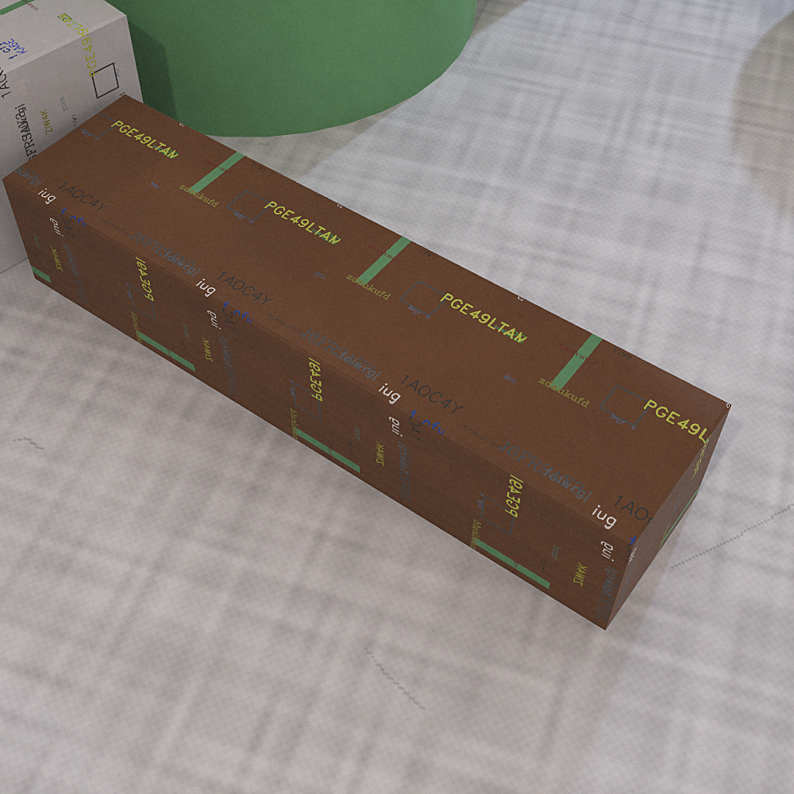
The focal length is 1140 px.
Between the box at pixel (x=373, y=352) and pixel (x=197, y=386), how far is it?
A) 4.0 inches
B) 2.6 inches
B
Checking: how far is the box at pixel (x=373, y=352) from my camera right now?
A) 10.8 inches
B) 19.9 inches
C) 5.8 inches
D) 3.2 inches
A
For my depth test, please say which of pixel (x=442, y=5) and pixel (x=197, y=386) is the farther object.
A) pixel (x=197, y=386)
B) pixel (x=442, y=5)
B
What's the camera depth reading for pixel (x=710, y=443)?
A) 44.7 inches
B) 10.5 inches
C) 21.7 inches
B
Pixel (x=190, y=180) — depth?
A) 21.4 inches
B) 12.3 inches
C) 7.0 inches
B
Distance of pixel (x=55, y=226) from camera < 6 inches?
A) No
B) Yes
A
